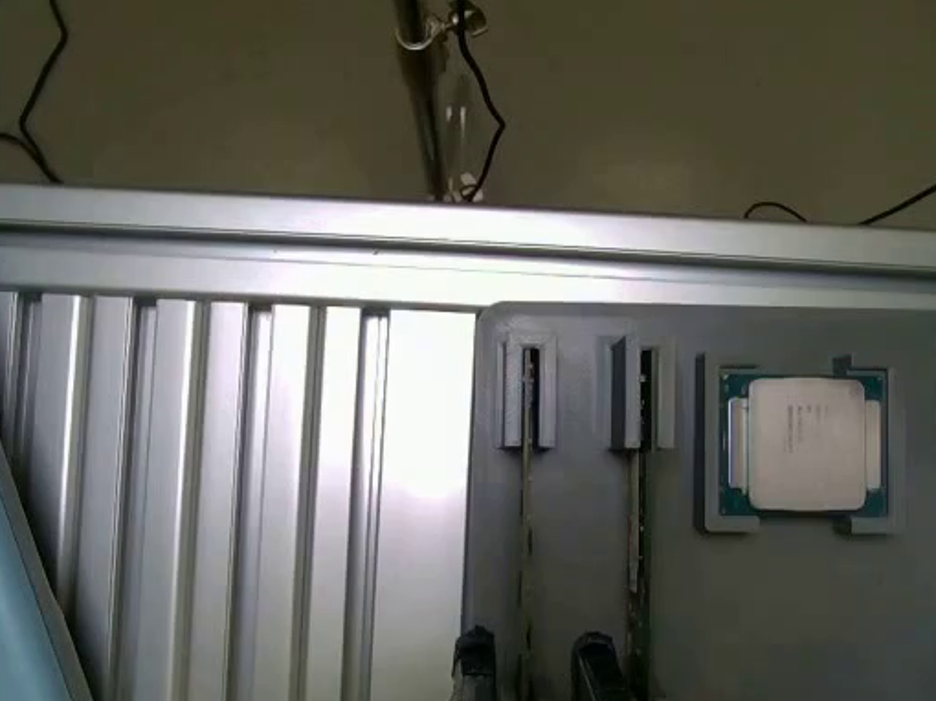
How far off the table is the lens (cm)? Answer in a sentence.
The camera is 24 cm above the table.
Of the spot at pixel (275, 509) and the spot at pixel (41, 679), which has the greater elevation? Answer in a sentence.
Of the spot at pixel (275, 509) and the spot at pixel (41, 679), the spot at pixel (41, 679) is higher.
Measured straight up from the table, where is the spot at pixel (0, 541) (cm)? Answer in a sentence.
The spot at pixel (0, 541) is 4 cm above the table.
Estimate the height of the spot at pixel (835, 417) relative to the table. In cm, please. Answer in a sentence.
Relative to the table, the height of the spot at pixel (835, 417) is 2 cm.
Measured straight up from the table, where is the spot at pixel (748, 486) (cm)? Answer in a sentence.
Relative to the table, the height of the spot at pixel (748, 486) is 2 cm.
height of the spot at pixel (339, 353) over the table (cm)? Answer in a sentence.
The spot at pixel (339, 353) is 0 cm above the table.
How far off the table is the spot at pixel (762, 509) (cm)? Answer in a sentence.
The spot at pixel (762, 509) is 2 cm above the table.
